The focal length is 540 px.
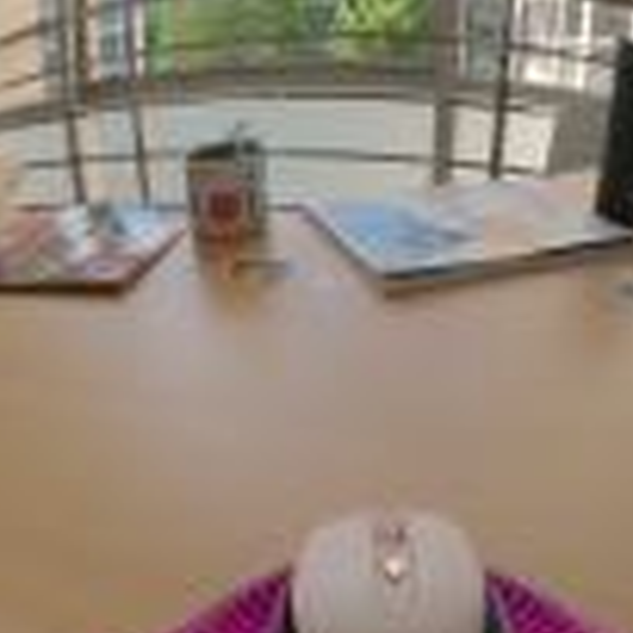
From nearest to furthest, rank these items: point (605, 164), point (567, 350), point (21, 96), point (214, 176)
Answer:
1. point (567, 350)
2. point (214, 176)
3. point (605, 164)
4. point (21, 96)

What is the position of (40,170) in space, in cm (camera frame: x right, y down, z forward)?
(-134.9, -73.0, 231.8)

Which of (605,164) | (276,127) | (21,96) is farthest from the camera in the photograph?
(21,96)

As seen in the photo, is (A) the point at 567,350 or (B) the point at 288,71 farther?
(B) the point at 288,71

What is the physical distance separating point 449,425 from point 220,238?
11.29 inches

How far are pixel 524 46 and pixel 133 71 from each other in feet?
4.59

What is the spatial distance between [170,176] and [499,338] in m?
1.99

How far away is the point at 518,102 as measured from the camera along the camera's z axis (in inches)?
62.44

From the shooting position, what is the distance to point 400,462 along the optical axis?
252 mm

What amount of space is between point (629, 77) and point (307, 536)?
1.780ft

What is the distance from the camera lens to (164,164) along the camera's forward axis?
6.814ft

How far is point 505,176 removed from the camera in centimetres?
168.3

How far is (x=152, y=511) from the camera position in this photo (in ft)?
0.76

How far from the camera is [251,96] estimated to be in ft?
6.14

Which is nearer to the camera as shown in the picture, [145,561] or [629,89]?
[145,561]

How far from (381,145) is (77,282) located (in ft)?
5.11

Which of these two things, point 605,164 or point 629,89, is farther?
point 605,164

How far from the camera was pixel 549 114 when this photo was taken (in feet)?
5.17

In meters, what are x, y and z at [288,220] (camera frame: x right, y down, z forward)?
(-0.029, -0.097, 0.540)

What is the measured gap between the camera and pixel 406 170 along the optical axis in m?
1.84

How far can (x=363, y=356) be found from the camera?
33.0cm

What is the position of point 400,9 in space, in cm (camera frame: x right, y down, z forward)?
(24.0, -102.6, 157.5)

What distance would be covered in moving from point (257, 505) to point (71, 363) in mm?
185
